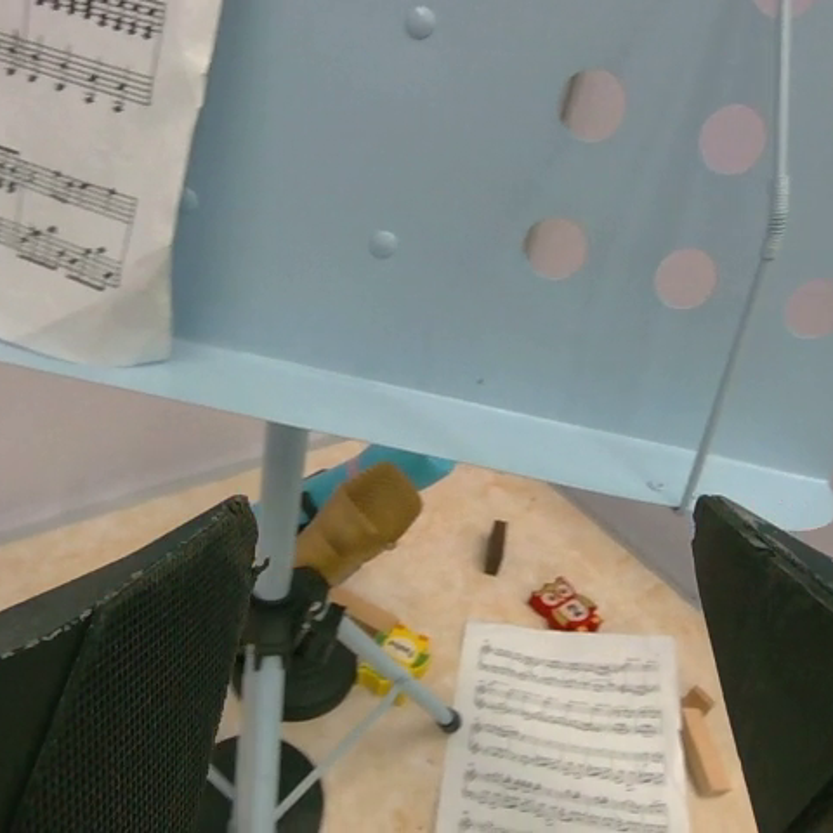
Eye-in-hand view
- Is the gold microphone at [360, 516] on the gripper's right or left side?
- The answer is left.
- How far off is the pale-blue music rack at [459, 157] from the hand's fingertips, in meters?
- It measures 0.125 meters.
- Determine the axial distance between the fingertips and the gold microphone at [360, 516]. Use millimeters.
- 146 millimeters.
